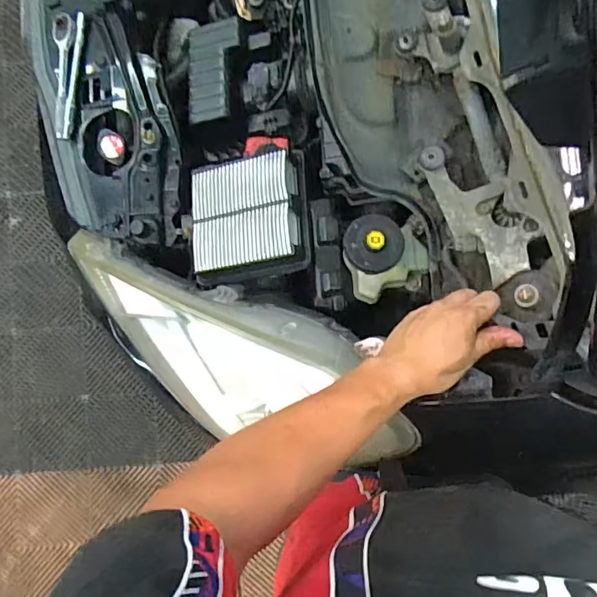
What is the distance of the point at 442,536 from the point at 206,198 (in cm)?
53.7

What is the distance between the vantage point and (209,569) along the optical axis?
0.28m

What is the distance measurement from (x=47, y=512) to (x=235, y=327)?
44.98 inches

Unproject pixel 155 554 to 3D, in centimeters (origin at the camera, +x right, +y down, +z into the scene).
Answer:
(-8.0, 14.4, 27.4)

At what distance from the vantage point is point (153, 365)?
2.617ft

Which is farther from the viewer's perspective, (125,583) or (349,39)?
(349,39)

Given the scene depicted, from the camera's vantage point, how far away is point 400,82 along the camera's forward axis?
2.106ft

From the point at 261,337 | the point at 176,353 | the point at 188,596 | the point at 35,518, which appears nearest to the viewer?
the point at 188,596

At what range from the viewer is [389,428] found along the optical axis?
545 mm

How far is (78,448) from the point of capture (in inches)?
56.55

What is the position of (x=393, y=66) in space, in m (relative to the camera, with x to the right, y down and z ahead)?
(0.116, -0.282, 0.642)

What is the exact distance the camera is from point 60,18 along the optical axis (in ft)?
2.85

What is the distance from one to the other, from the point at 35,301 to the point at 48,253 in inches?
5.95

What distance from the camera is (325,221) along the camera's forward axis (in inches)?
26.35

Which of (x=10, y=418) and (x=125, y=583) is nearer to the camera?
(x=125, y=583)

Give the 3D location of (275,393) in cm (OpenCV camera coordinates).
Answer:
(-3.7, 15.3, 80.4)

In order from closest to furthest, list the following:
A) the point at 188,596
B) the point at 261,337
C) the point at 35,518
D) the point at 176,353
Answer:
the point at 188,596 → the point at 261,337 → the point at 176,353 → the point at 35,518

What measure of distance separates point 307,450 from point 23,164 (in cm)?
154.5

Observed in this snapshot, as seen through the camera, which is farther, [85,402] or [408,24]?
[85,402]

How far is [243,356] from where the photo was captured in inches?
31.59

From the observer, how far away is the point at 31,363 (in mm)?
1485

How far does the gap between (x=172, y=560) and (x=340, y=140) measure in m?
0.49

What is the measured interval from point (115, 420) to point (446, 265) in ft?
3.73
